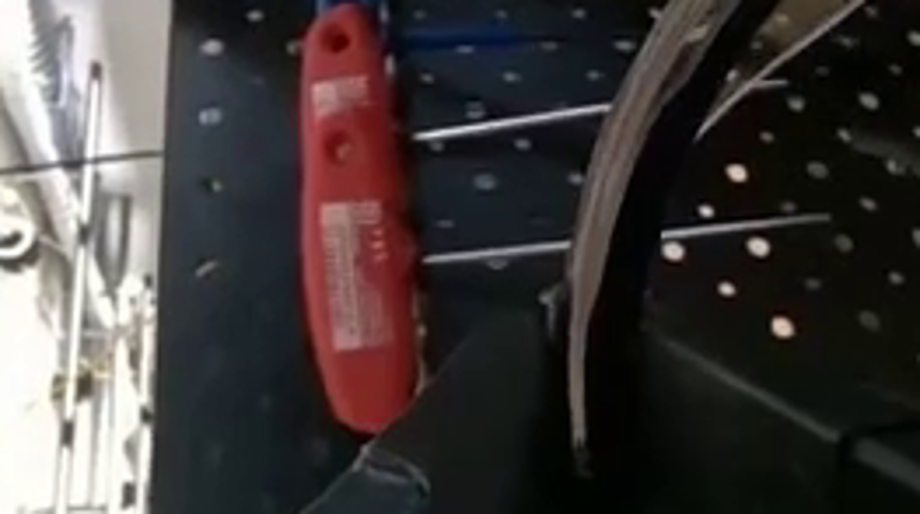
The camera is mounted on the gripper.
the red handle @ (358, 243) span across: 2.4 cm
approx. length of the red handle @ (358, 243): 11.2 cm
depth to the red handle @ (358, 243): 26.8 cm
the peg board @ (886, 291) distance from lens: 30.0 cm
